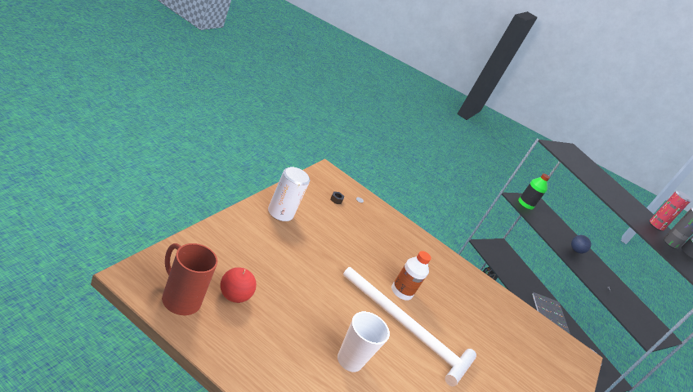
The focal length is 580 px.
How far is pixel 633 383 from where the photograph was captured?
2508 millimetres

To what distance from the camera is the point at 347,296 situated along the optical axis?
128.7 centimetres

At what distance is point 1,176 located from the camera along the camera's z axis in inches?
78.32

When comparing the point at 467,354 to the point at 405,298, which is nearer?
the point at 467,354

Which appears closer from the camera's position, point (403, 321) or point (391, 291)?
point (403, 321)

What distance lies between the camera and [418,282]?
1324 mm

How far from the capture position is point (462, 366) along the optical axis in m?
1.218

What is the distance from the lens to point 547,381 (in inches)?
52.31

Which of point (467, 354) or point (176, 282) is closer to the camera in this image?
point (176, 282)

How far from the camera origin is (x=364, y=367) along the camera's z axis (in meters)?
1.143

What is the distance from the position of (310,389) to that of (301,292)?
0.238 m

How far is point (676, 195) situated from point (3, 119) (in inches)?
94.48

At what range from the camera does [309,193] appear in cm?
154.5

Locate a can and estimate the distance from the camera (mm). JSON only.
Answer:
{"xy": [288, 193], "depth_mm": 1352}

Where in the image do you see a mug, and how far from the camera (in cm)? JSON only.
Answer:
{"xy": [185, 281], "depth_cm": 101.7}

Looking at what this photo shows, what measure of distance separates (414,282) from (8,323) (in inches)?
43.92

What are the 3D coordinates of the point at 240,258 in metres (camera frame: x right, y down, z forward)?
(-0.227, 0.134, 1.245)

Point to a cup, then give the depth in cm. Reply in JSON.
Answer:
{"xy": [357, 345], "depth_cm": 107.3}

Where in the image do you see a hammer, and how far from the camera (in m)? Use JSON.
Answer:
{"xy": [416, 329], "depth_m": 1.259}

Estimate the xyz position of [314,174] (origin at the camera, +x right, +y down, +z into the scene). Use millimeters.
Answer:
(-90, -61, 1629)

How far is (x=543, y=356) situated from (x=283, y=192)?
0.736 meters
